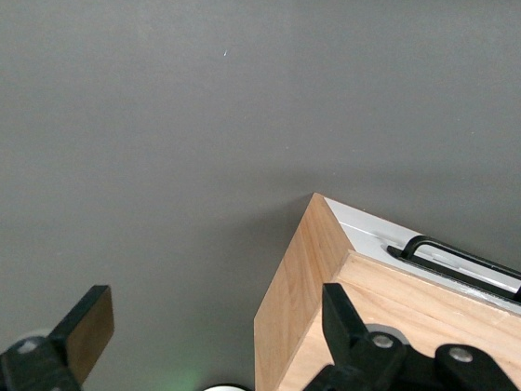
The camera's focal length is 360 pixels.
Would you say the black handle is left or right of the gripper?
Answer:
right
Along the approach direction, how far must the gripper still advance to reach the black handle?
Answer:
about 25.7 cm
